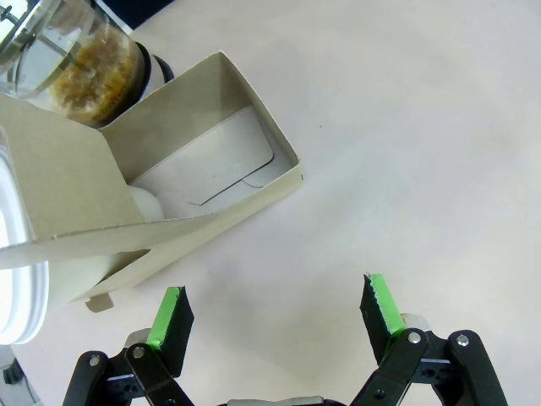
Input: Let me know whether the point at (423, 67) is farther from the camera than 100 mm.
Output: Yes.
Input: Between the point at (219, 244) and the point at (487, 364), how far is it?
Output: 209 mm.
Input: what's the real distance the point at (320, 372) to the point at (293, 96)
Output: 233 mm.
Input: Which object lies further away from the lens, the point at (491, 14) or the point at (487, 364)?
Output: The point at (491, 14).
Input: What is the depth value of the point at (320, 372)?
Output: 227 mm.
